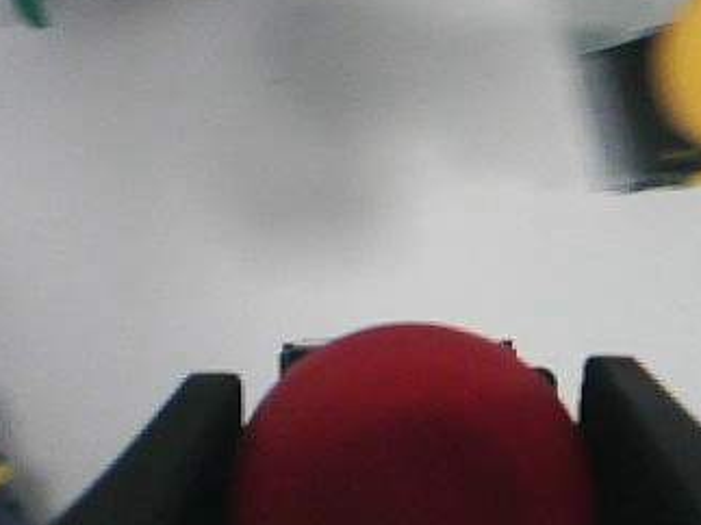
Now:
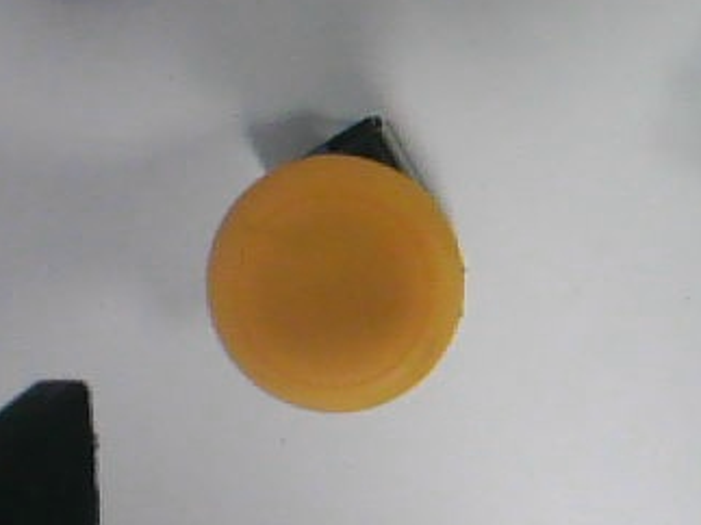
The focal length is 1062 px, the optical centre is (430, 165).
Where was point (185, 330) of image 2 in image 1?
[473, 183]
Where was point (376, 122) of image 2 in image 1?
hidden
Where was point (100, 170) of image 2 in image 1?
[436, 36]
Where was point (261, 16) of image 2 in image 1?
out of view
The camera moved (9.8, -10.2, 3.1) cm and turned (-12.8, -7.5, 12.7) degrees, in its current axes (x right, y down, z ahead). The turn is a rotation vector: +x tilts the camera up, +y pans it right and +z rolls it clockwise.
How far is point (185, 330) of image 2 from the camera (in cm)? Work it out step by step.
In image 1: (473, 183)
Lens distortion: small
Corrected for the turn = (473, 183) rotated by (12.8, 7.5, -12.7) degrees = (592, -83)
Disparity in y = -83 - 330 = -413 px
Pixels from centre = -83 - 165 = -248 px
Depth = (focal length · move down - pixels from centre · move ahead) / disparity = (1062 · (-10.2) - (-248) · 3.1) / (-413) = (-10832.4 - (-768.8)) / (-413) = -10063.6 / (-413) = 24.4 cm
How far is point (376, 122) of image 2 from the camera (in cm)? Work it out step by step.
In image 1: hidden, so can't triangulate
Depth ≈ 21.7 cm
